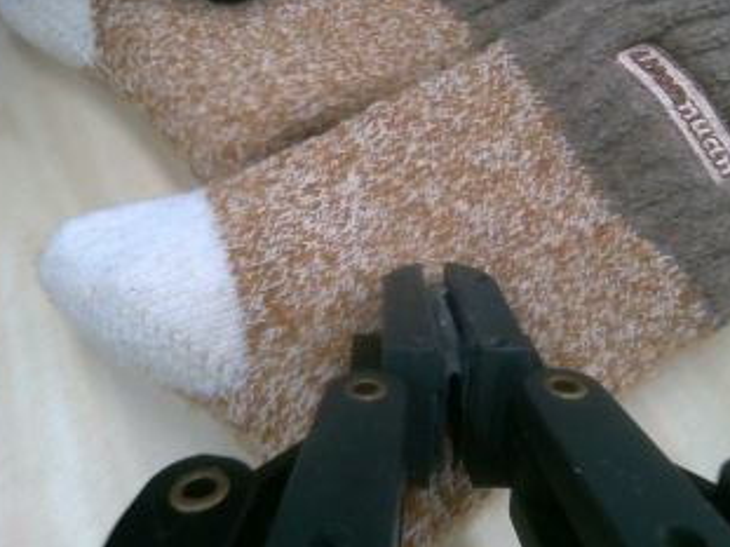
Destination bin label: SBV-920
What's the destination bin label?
It's SBV-920

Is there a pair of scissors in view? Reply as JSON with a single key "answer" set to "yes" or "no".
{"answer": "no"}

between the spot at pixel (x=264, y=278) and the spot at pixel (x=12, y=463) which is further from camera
The spot at pixel (x=12, y=463).

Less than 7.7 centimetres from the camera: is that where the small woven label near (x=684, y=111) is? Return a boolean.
False

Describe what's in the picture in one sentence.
A black gripper is positioned over a pair of knitted socks with white toes, speckled brown middles and grey-brown cuffs, lying on a pale surface.

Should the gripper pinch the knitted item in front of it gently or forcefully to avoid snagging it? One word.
Gently

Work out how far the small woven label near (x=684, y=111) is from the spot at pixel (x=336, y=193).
Around 8.5 centimetres.

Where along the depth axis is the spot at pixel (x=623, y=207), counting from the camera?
Around 11.2 centimetres.

